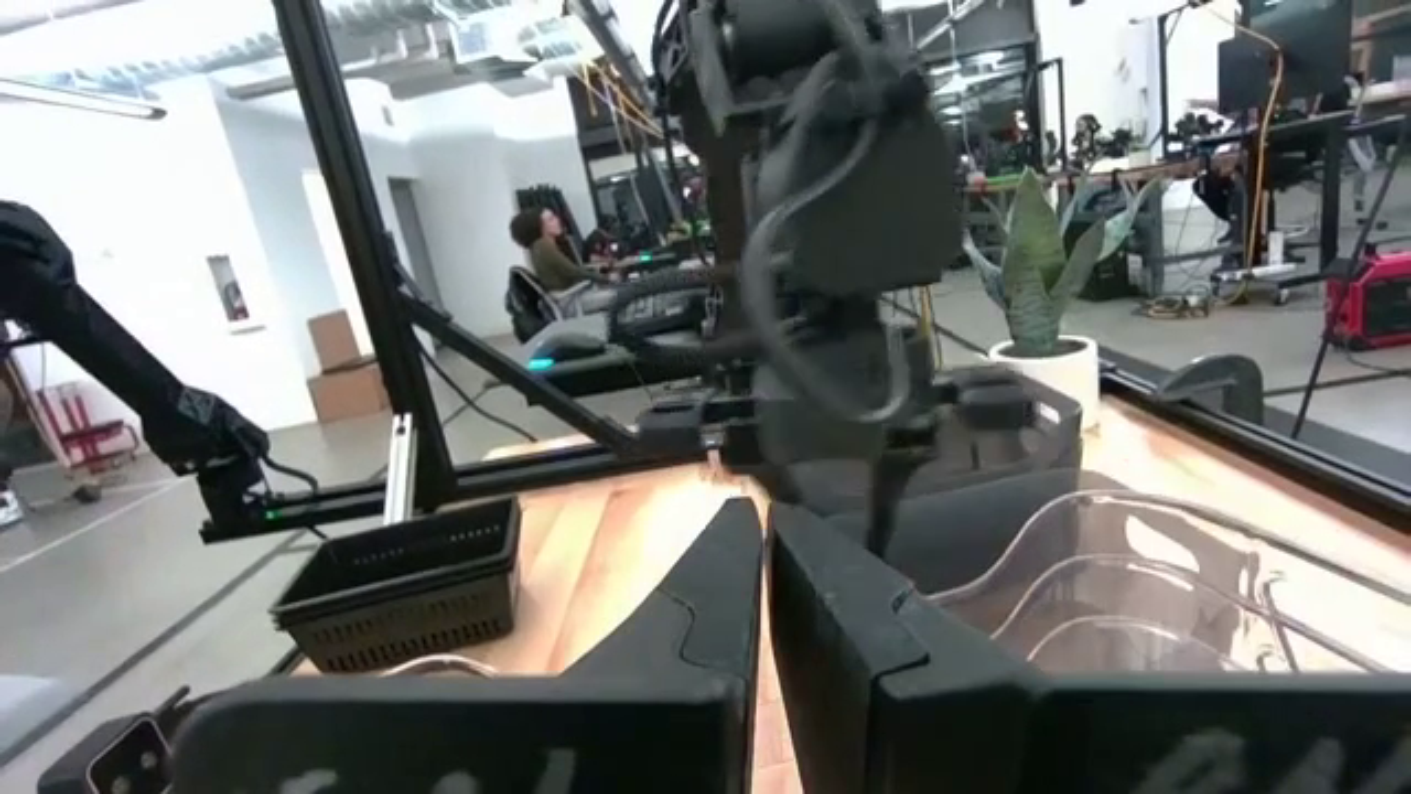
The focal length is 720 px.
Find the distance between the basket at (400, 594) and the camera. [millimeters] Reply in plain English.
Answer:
That's 474 millimeters.
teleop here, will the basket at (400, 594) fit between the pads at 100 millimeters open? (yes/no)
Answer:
No.
